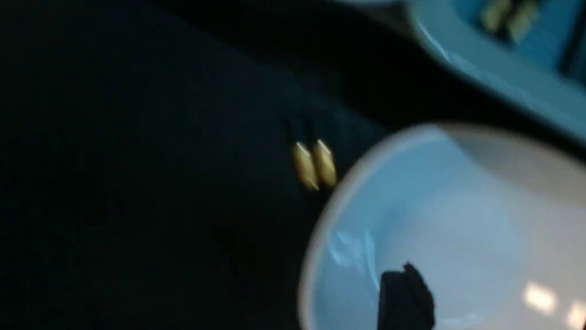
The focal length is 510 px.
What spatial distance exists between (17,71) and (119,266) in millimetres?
100

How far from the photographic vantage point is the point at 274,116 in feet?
0.792

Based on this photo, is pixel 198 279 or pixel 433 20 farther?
pixel 198 279

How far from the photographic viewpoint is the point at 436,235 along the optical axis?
0.240m

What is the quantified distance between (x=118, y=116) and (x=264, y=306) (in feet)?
0.365

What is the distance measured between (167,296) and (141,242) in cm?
2.8

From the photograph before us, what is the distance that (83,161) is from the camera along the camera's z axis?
0.239 meters

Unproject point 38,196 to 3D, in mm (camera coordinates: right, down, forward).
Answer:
(-116, 15, 239)

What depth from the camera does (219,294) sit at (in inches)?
9.48

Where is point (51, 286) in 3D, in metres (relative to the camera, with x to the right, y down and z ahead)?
(-0.110, 0.056, 0.239)

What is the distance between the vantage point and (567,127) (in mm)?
161

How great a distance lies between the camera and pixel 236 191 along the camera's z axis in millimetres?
241

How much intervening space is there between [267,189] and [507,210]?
11.3cm

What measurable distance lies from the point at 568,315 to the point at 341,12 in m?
0.173

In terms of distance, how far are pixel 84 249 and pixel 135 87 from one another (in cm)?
7.8

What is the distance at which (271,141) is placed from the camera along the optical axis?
0.242 metres

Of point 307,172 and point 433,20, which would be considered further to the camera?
point 307,172

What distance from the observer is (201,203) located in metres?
0.241

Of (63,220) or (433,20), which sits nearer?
(433,20)

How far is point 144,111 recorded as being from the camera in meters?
0.240

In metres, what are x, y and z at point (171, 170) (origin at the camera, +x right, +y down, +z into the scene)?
(-0.056, 0.003, 0.240)
